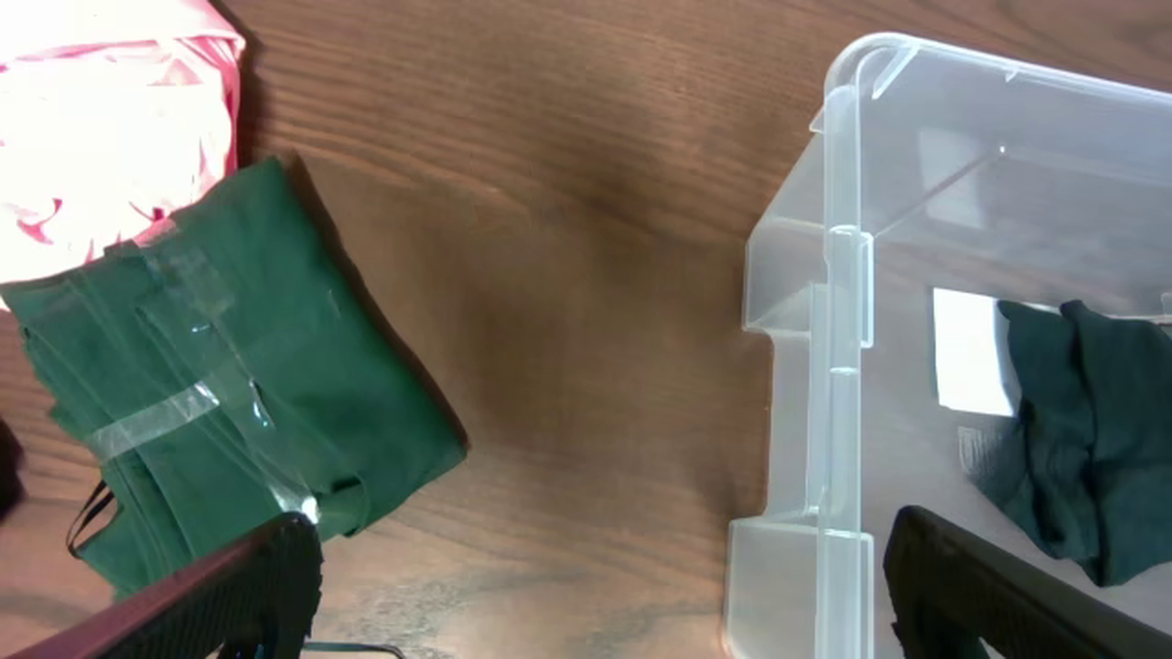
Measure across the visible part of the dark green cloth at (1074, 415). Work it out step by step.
Actual size ≈ 14.8 cm
Opposite edges: (1074, 302), (1074, 559)
Size in pixels = 559 - 302 = 257 px
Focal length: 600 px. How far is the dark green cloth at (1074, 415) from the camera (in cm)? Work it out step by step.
Distance from the camera = focal length * actual size / size in pixels = 600 * 14.8 / 257 = 34.6 cm
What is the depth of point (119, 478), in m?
0.23
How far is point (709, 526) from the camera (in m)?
0.30
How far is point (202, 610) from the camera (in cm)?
6.8
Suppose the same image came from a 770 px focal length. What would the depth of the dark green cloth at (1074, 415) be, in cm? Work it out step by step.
Distance from the camera = focal length * actual size / size in pixels = 770 * 14.8 / 257 = 44.3 cm
